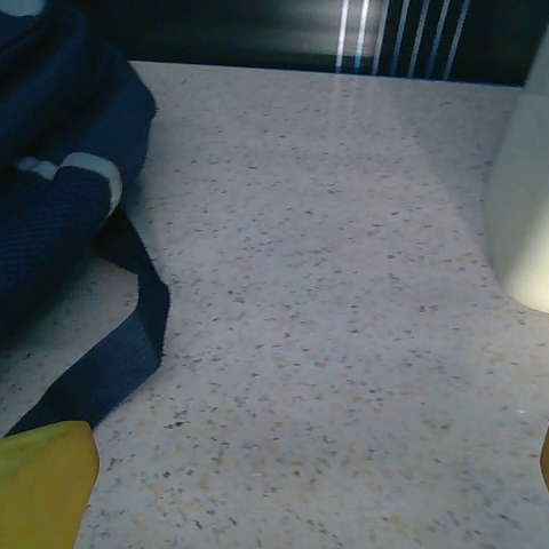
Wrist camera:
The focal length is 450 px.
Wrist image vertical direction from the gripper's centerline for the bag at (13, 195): up
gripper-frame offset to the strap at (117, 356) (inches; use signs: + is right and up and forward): (-3.1, -1.3, 3.0)
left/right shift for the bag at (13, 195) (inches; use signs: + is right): -5.0
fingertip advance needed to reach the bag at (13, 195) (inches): 4.5
